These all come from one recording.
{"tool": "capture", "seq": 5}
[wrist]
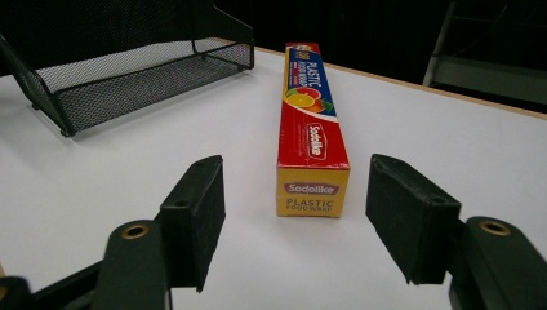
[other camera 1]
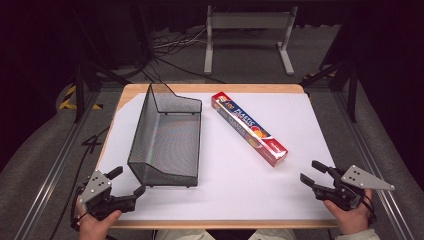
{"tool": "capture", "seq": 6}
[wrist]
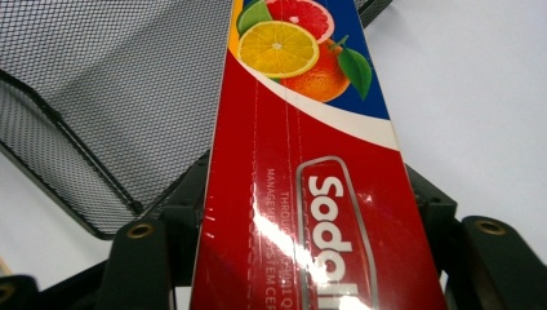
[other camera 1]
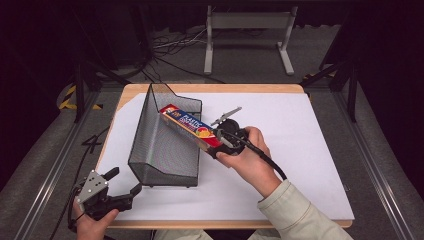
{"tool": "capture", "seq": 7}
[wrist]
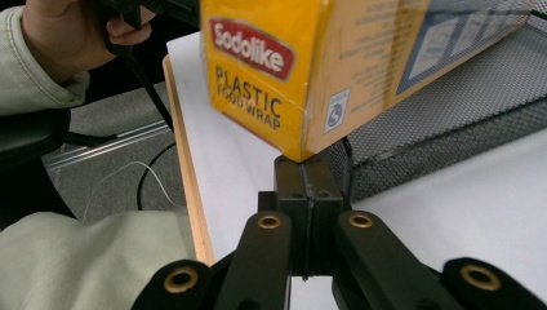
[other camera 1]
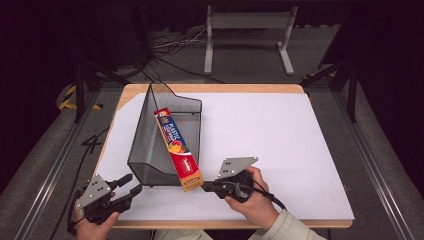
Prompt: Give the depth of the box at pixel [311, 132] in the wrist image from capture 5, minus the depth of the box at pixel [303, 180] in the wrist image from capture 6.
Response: 0.164 metres

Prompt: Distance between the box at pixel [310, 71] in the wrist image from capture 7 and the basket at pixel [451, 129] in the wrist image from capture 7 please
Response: 0.123 metres

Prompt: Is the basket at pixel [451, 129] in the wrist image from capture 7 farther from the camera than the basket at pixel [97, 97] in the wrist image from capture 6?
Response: no

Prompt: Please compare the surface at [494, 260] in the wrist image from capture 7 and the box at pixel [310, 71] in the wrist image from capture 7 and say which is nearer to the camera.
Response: the box at pixel [310, 71] in the wrist image from capture 7

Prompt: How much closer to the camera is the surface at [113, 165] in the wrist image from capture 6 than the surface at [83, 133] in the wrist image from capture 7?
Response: 1.125 metres

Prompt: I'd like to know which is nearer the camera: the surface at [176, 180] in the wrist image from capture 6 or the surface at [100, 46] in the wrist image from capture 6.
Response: the surface at [176, 180] in the wrist image from capture 6

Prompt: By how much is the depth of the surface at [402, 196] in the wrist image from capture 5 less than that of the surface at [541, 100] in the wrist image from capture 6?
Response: 0.163 metres

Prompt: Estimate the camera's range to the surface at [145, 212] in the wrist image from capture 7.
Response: 0.349 metres

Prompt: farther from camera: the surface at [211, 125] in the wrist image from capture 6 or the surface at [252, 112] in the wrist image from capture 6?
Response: the surface at [211, 125] in the wrist image from capture 6

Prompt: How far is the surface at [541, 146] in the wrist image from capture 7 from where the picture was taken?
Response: 0.216 metres

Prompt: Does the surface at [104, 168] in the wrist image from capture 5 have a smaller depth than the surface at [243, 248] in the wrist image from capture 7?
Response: no

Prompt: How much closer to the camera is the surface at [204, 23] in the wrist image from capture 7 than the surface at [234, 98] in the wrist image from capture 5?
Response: 0.316 metres

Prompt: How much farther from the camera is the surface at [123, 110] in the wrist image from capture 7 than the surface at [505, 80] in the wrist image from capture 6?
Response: 1.176 metres

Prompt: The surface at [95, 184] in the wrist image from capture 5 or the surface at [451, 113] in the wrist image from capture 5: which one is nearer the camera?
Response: the surface at [95, 184] in the wrist image from capture 5

